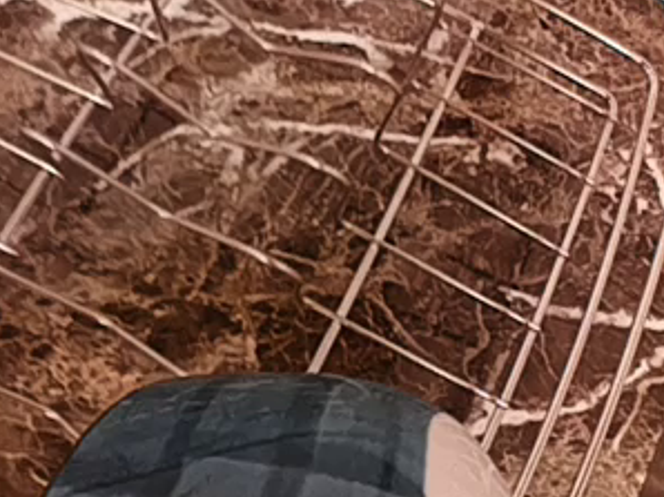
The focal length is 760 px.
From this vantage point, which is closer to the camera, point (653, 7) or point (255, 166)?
point (255, 166)

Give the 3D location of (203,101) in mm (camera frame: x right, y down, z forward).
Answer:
(-49, -56, 287)

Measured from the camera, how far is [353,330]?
27.1 cm

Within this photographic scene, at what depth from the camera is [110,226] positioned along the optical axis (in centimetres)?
26.7

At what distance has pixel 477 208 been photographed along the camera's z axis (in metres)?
0.291

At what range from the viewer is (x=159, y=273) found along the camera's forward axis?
0.265 meters

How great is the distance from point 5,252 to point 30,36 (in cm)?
9.1

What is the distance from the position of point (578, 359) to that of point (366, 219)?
3.83 inches

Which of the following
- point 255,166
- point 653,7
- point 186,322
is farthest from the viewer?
point 653,7

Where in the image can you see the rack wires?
[255, 132]

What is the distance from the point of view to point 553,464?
0.878ft

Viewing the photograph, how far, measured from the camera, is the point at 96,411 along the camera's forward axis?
0.815 feet

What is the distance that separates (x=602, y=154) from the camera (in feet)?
1.007

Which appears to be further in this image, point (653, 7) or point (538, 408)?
point (653, 7)

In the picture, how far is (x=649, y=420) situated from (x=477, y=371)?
75 millimetres

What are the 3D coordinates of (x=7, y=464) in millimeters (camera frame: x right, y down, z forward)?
(-110, 74, 238)

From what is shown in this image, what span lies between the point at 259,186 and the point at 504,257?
0.097 meters

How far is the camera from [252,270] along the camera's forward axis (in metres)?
0.271
